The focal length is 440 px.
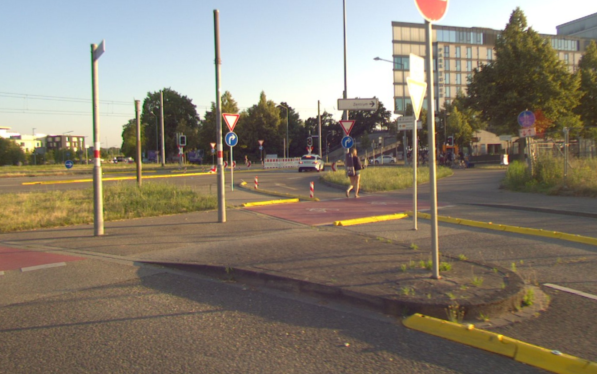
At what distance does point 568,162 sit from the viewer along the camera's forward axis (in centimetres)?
1418

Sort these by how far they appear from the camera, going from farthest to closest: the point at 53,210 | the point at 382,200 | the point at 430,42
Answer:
1. the point at 382,200
2. the point at 53,210
3. the point at 430,42

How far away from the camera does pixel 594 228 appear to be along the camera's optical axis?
27.1 ft

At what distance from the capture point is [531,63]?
38.9 meters

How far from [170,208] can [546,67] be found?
127 ft

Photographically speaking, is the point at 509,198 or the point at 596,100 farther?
the point at 596,100

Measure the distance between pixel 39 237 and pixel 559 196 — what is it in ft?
43.7

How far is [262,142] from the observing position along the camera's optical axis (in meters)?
65.9

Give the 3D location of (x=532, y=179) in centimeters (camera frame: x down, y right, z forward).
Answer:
(-26, 835, 1566)

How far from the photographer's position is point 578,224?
28.6 ft

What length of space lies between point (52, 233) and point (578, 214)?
11.5 m

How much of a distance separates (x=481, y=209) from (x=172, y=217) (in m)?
7.91

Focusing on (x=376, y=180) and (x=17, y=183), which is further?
(x=17, y=183)

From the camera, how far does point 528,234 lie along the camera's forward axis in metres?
7.63

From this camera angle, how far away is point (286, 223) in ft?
31.8

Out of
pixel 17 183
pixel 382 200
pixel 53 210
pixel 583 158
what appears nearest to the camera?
pixel 53 210

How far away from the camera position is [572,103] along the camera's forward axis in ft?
133

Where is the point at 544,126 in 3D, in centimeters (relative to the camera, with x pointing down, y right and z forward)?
(-567, 2383, 4210)

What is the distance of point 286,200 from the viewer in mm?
14030

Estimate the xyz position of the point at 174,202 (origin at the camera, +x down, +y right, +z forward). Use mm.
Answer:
(399, -3438, 12526)

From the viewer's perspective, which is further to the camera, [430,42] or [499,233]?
[499,233]

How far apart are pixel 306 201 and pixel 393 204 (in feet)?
9.72

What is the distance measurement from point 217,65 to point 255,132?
6873 cm
